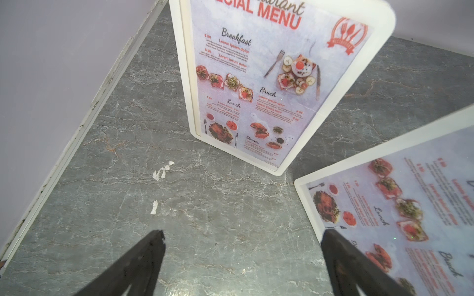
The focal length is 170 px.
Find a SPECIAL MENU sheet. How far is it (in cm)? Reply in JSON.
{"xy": [275, 51], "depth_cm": 13.9}
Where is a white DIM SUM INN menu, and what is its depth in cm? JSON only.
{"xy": [397, 201], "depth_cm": 15.2}
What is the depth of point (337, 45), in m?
0.119
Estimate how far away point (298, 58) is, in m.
0.135
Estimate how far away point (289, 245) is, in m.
0.249
